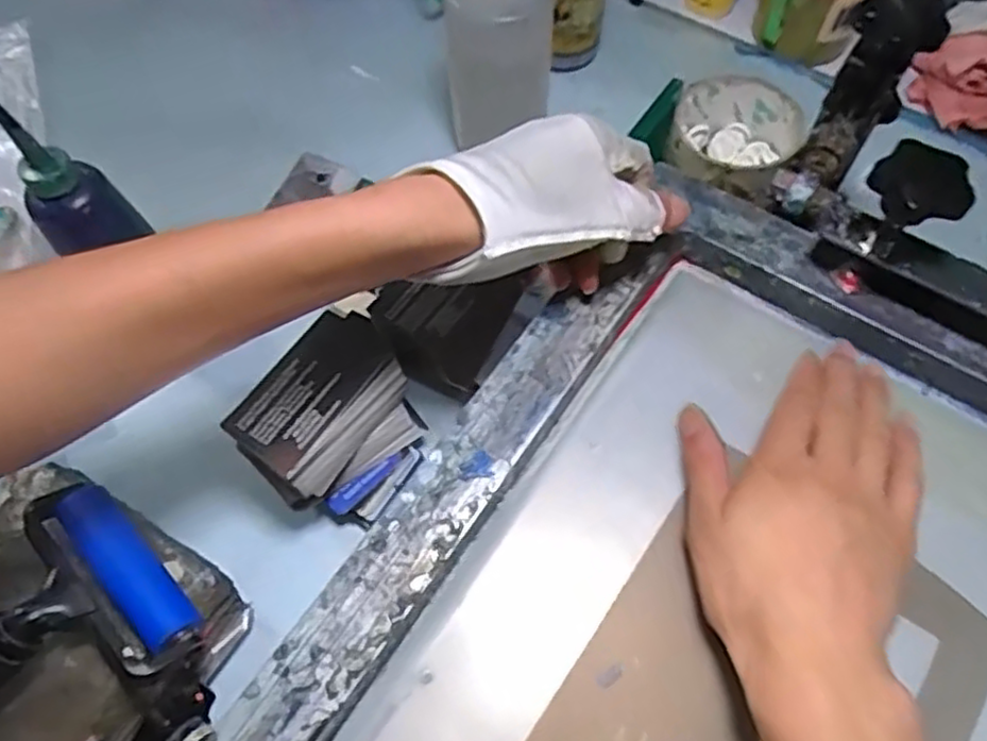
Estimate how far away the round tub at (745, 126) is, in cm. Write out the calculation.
Edges: (669, 132), (808, 131)
True size ≈ 9.1 cm
Size in the image = √((808 - 669)² + (132 - 131)²) = 139 px
Focal length ≈ 730 px
Depth = focal length × true size / size in the image = 730 × 9.1 / 139 = 47.8 cm
